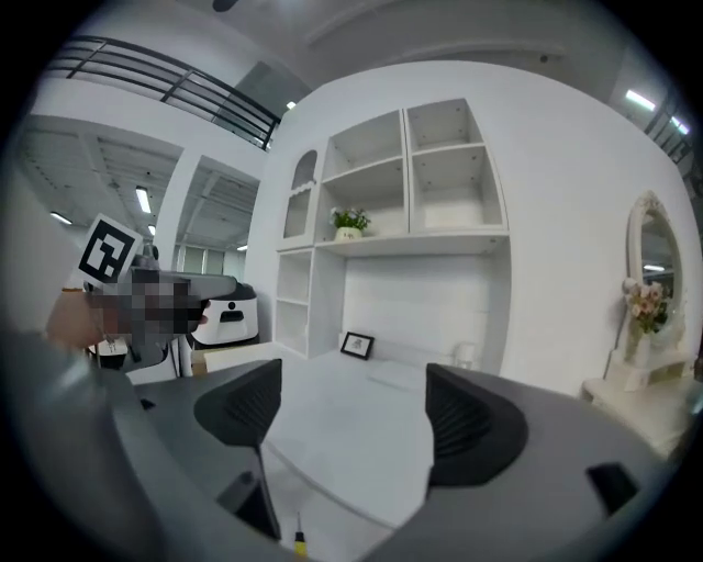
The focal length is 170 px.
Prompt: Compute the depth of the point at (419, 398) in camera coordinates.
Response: around 43.4 centimeters

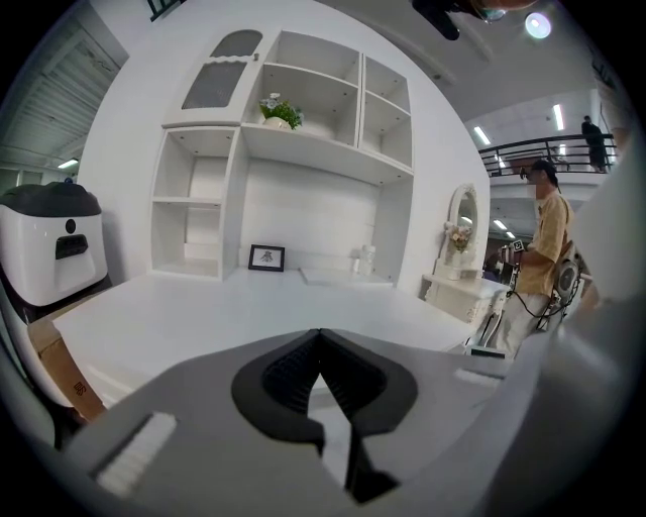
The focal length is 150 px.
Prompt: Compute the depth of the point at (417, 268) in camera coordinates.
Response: around 99.5 centimeters

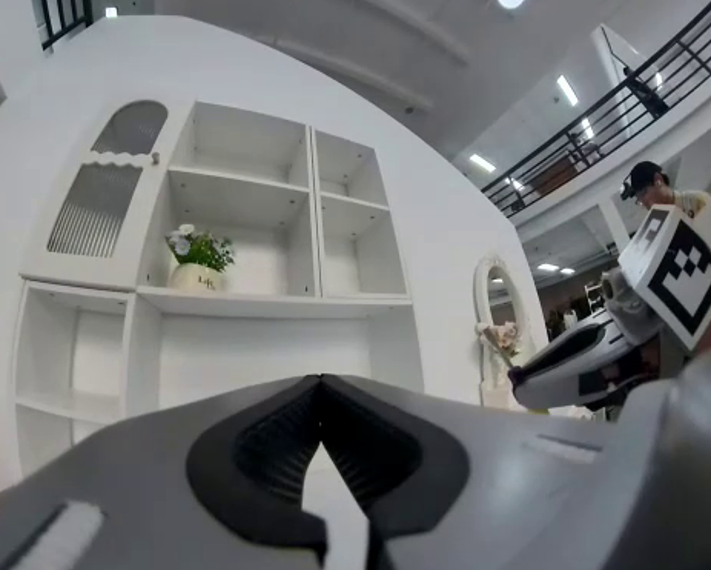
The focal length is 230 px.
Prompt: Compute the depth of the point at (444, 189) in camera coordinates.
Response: around 154.9 centimeters

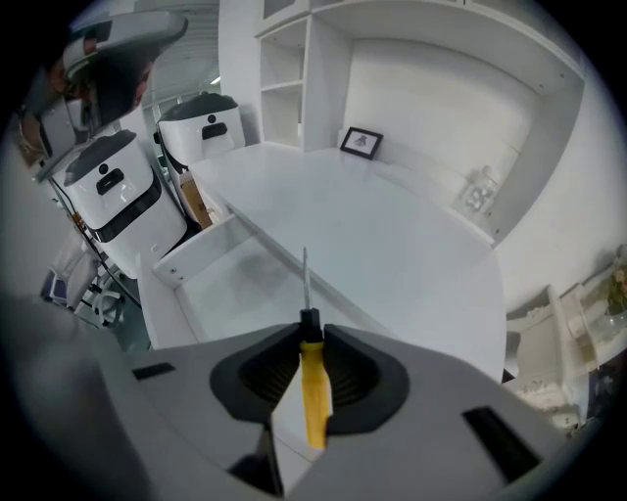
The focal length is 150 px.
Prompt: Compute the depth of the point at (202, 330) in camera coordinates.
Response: around 21.9 centimeters

